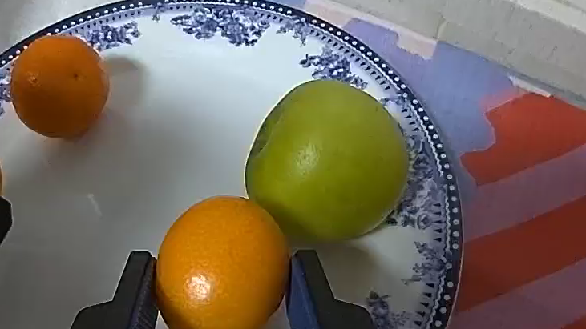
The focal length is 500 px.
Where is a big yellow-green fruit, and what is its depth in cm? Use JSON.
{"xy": [328, 161], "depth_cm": 12.9}
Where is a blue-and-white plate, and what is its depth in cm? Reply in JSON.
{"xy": [199, 67], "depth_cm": 21.2}
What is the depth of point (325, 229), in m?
0.136
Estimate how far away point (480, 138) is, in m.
0.173
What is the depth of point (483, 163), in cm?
16.7
